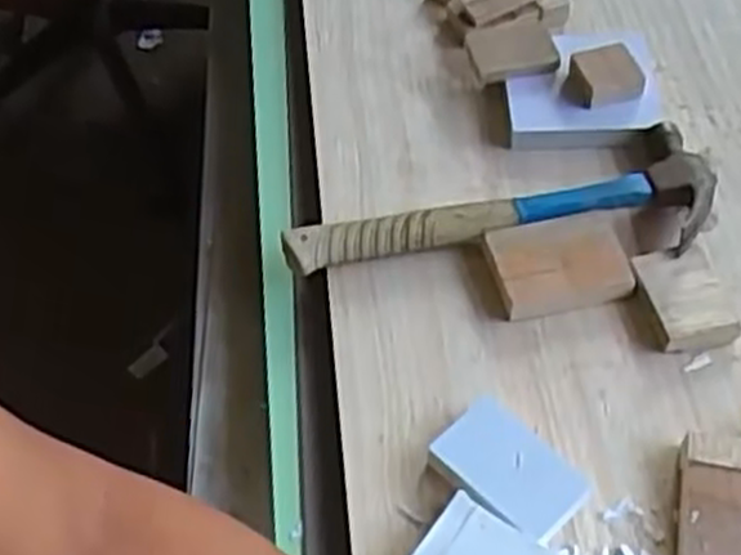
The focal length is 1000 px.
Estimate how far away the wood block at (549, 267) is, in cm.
64.5
